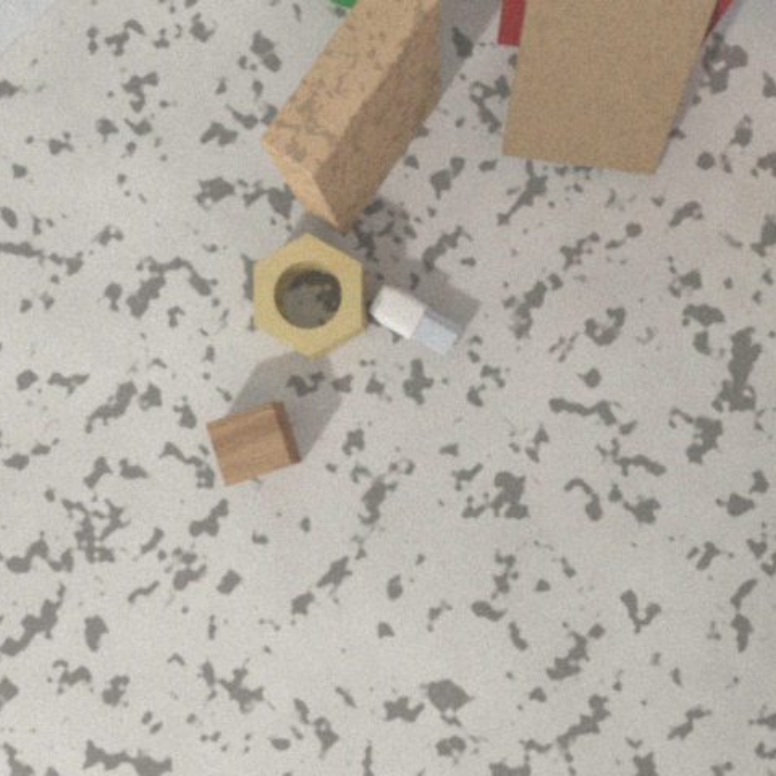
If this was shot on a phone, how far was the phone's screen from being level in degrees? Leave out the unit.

4

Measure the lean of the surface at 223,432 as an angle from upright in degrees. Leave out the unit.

90

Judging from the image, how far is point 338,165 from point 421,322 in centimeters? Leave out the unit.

7.3

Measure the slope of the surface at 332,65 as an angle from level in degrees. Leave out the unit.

0

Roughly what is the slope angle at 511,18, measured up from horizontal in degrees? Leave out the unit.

90

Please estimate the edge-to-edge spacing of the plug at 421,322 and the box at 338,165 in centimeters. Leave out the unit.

2.5

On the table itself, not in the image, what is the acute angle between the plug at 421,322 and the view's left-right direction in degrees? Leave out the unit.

30

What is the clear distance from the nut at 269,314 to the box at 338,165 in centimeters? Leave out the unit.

0.8

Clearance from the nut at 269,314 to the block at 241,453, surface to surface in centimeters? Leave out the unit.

2.0

